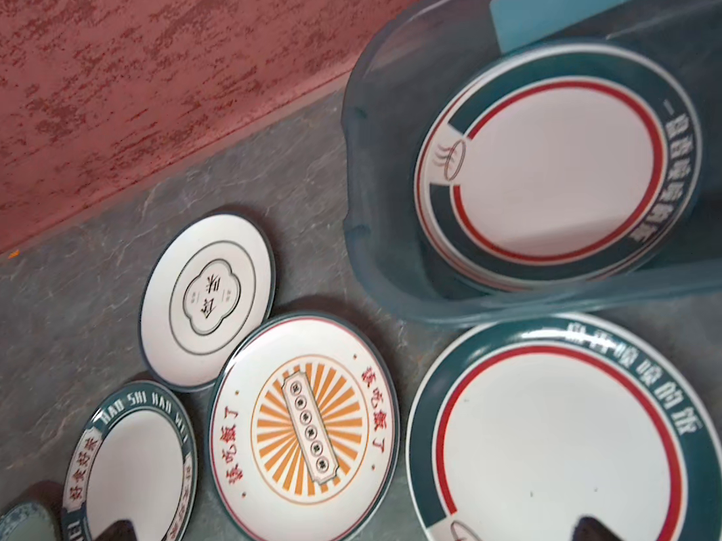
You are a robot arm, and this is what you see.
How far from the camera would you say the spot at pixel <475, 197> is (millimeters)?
Approximately 362 mm.
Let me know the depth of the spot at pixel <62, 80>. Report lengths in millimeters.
Approximately 476 mm.
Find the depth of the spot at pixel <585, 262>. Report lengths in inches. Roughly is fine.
Approximately 12 in.
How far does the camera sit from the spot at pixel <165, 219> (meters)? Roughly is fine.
Approximately 0.55 m.
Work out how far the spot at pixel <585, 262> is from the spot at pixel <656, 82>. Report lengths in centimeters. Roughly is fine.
Approximately 13 cm.
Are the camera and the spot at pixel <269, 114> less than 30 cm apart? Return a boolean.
False
